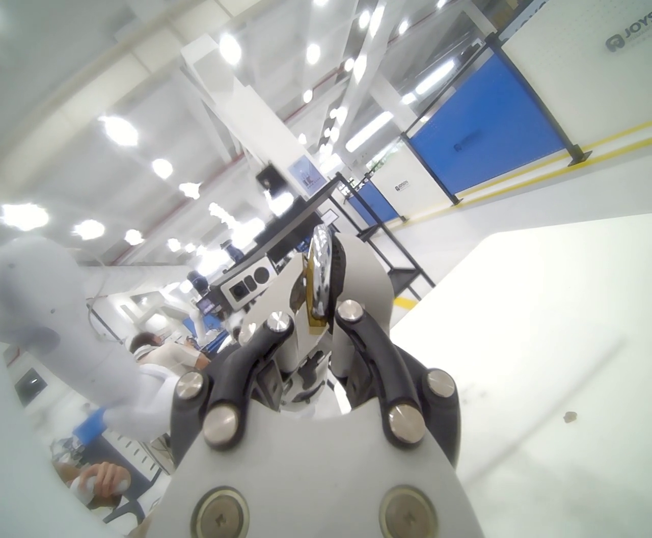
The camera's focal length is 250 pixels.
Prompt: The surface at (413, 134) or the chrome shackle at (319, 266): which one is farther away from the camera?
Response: The surface at (413, 134)

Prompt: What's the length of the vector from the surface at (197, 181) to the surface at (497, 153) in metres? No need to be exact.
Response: About 4.9 m

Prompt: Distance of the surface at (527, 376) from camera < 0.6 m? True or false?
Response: True

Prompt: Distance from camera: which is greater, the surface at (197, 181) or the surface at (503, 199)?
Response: The surface at (197, 181)

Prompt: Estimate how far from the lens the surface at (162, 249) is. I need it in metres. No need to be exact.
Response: About 5.5 m

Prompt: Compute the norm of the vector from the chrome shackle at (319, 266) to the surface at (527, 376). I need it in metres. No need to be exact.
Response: About 0.4 m

